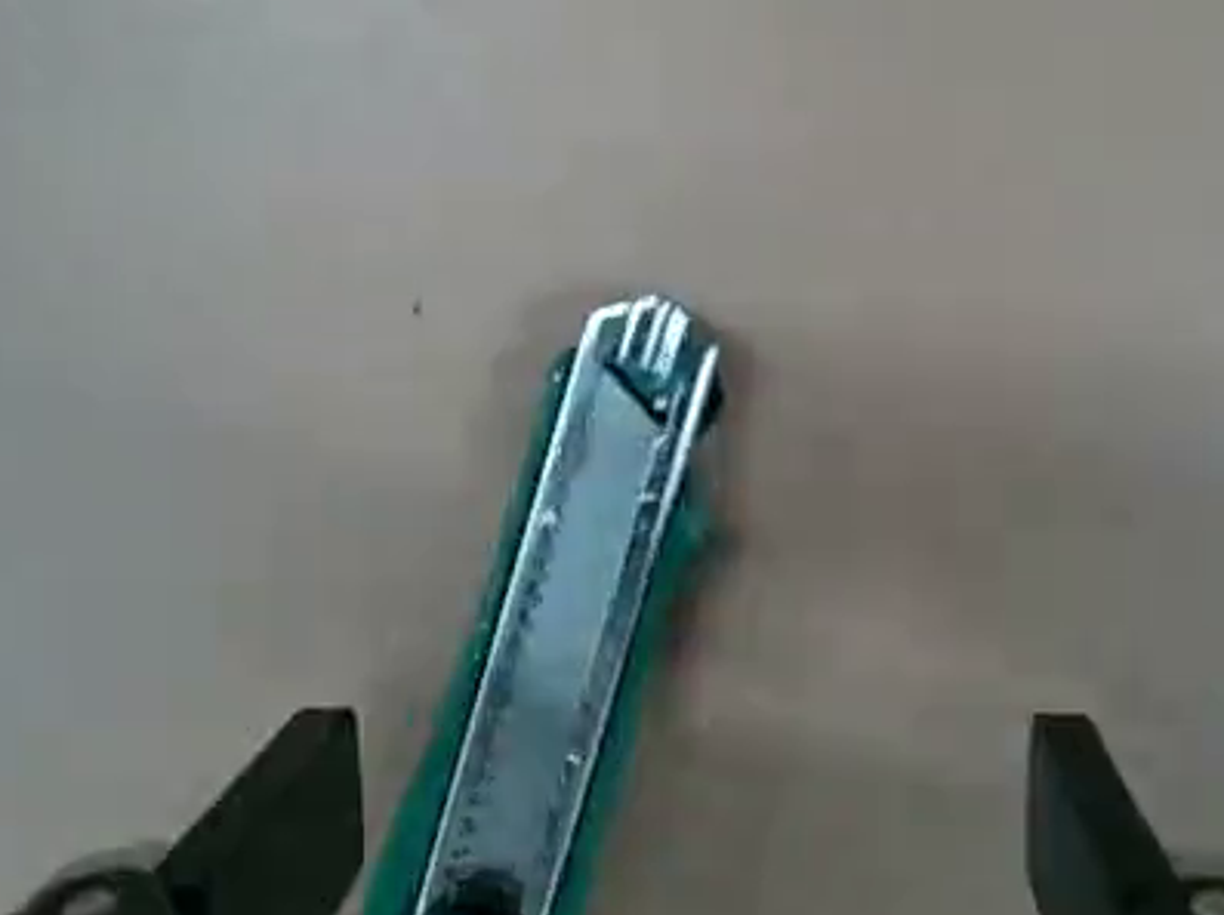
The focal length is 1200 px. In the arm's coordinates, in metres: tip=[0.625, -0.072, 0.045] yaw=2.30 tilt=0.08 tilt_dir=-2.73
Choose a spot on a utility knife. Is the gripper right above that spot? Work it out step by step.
Utility knife: pixel (562, 657)
Spot straight below the gripper: (711, 644)
Gap right in the picture ≈ -0.022 m
Gap up in the picture ≈ 0.002 m
Picture right, in the arm's axes = (cos(yaw), sin(yaw)) = (cos(2.30), sin(2.30)) = (-0.666, 0.746)
Picture up, in the arm's axes = (-sin(yaw), cos(yaw)) = (-0.746, -0.666)
Move = gap right · picture right + gap up · picture up = -0.022 · (-0.666, 0.746) + 0.002 · (-0.746, -0.666) = (0.013, -0.018) m
Target = tip + move = (0.625, -0.072) + (0.013, -0.018) = (0.638, -0.090) m
Distance to move = √(0.013² + (-0.018)²) = 0.022 m
Lined up (within 0.02 m)? 0.022 ≥ 0.02, so no
